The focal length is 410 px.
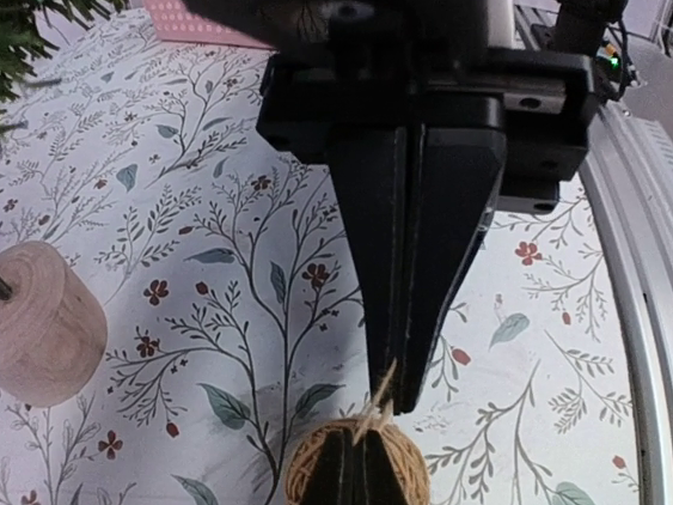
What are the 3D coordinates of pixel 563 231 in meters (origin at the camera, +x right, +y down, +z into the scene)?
(0.153, -0.013, 0.246)

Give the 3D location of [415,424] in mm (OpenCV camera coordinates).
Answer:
(36, 80, 177)

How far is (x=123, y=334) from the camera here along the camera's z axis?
0.208 m

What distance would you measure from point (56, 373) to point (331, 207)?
19.1cm

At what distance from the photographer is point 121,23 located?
548 millimetres

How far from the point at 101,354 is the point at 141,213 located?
0.108m

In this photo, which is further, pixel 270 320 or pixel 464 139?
pixel 270 320

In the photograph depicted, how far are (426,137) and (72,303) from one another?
0.596 ft

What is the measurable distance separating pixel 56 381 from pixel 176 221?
13.0 centimetres

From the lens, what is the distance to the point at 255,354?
201mm

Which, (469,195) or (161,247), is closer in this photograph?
(469,195)

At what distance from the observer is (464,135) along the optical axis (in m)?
0.094

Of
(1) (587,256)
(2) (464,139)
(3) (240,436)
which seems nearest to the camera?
(2) (464,139)

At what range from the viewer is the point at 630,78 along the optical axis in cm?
39.4

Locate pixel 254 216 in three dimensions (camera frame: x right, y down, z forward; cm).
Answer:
(-5.4, -2.3, 26.1)

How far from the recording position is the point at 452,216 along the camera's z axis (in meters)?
0.096

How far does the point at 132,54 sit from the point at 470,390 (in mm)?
539

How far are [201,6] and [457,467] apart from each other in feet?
0.622

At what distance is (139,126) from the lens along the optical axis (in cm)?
33.6

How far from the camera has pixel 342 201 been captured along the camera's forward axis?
4.17 inches

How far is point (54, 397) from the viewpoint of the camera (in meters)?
0.175

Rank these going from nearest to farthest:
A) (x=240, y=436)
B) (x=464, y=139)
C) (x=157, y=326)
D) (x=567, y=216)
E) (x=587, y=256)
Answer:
(x=464, y=139), (x=240, y=436), (x=157, y=326), (x=587, y=256), (x=567, y=216)

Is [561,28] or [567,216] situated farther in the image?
[561,28]
